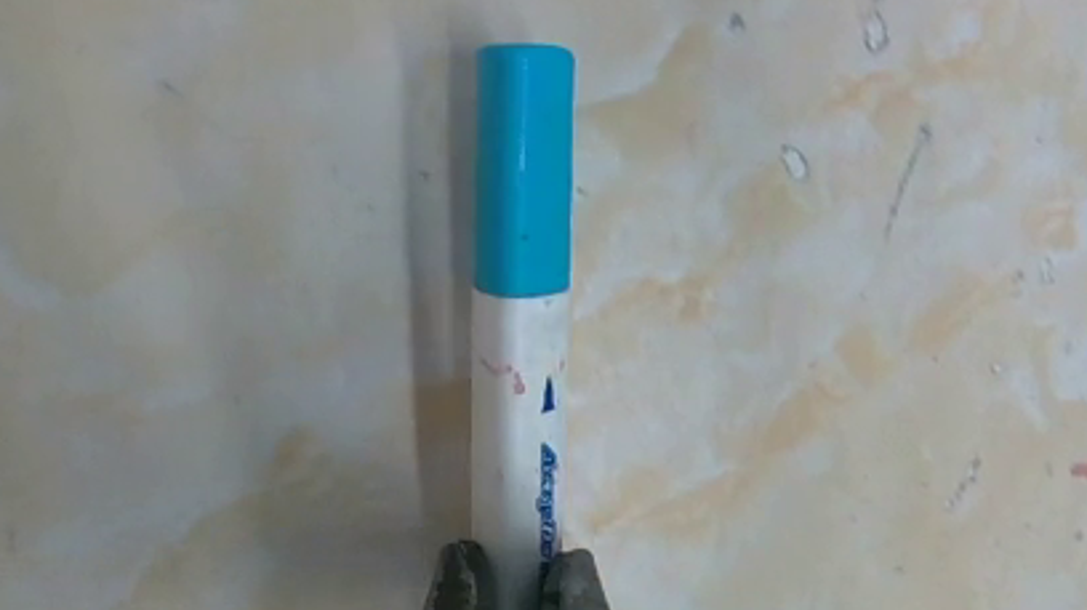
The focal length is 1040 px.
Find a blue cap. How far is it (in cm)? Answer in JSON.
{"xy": [523, 182], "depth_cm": 12.6}
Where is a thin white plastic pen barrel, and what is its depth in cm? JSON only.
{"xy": [523, 254], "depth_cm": 12.9}
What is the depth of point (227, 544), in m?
0.140
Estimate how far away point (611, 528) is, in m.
0.162
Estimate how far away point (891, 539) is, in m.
0.184
